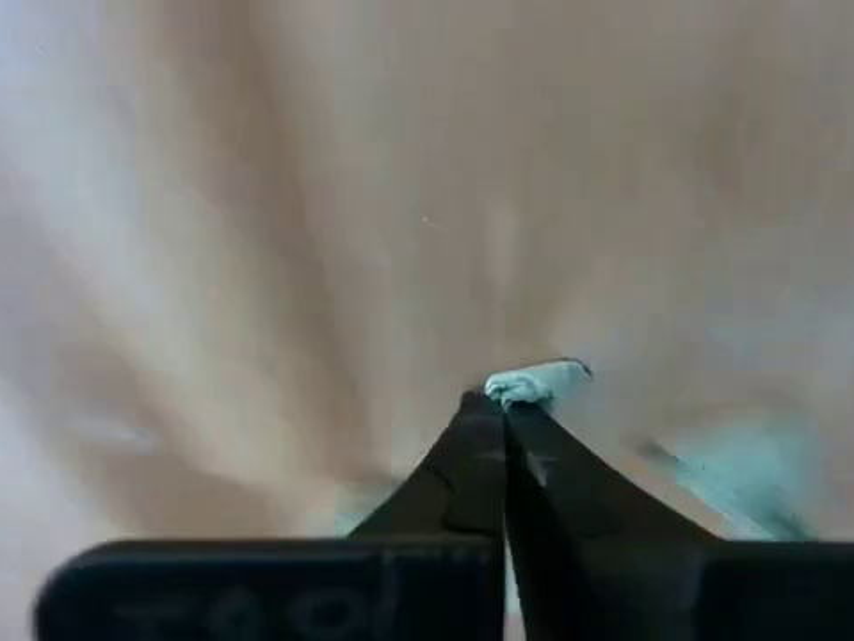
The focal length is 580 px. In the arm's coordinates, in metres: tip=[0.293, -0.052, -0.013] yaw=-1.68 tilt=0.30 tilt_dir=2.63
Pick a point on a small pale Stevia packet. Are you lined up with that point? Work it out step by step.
Small pale Stevia packet: at (534, 380)
Where the gripper would land: (506, 426)
Offset right in the image ≈ 0.004 m
Offset up in the image ≈ 0.019 m
Image right, in the arm's axes = (cos(yaw), sin(yaw)) = (cos(-1.68), sin(-1.68)) = (-0.109, -0.994)
Image up, in the arm's axes = (-sin(yaw), cos(yaw)) = (0.994, -0.109)
Move = offset right × image right + offset up × image up = 0.004 × (-0.109, -0.994) + 0.019 × (0.994, -0.109) = (0.018, -0.006) m
New position = tip + move = (0.293, -0.052) + (0.018, -0.006) = (0.311, -0.058) m
Distance to move = √(0.018² + (-0.006)²) = 0.019 m
Lined up (within 0.02 m)? 0.019 < 0.02, so yes
